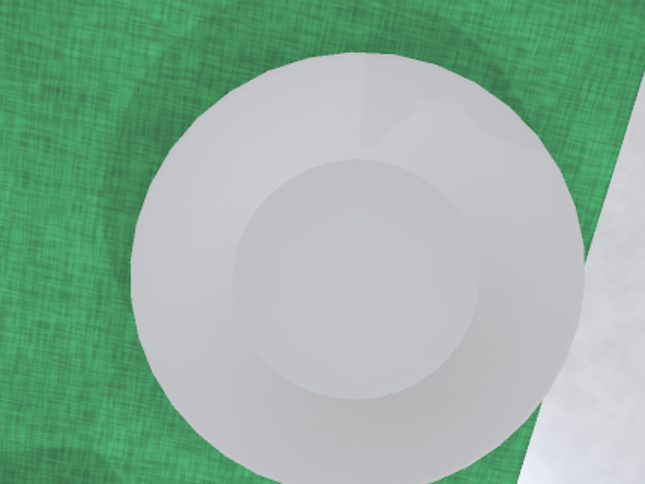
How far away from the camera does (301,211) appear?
0.292m

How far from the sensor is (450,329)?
0.301 m

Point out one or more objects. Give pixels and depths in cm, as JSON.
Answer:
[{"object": "plate", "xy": [357, 274], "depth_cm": 29.7}]

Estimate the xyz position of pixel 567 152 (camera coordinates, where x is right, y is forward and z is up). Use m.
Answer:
(0.119, 0.291, 0.043)

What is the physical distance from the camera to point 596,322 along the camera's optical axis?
3.033 feet

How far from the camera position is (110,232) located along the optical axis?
298mm

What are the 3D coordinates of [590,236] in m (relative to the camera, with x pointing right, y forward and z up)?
(0.134, 0.298, 0.002)

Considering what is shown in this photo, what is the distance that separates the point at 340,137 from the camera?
0.927ft

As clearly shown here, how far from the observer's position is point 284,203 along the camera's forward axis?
292 mm

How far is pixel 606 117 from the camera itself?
0.947 feet

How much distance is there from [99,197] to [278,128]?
0.315 feet

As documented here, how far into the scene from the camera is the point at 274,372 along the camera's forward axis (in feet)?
1.001
